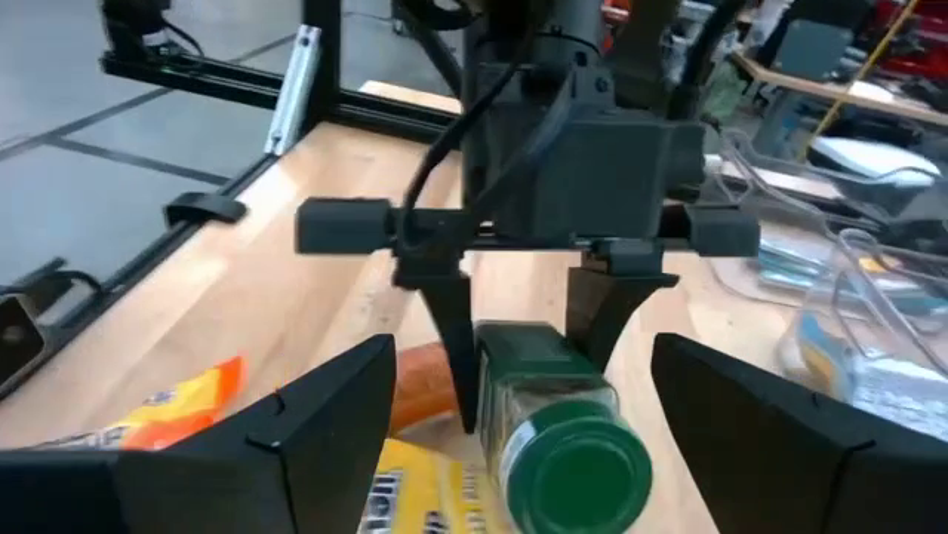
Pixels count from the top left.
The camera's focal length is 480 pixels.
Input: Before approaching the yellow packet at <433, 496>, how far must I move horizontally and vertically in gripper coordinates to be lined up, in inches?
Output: Move 1.1in left and 4.1in down.
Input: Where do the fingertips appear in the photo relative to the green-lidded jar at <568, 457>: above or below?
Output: In the photo, the fingertips are above the green-lidded jar at <568, 457>.
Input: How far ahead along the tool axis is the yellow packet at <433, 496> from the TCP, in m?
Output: 0.059m or so.
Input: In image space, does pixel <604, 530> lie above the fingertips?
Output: No.
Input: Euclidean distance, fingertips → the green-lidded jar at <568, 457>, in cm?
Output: Roughly 4.7cm.
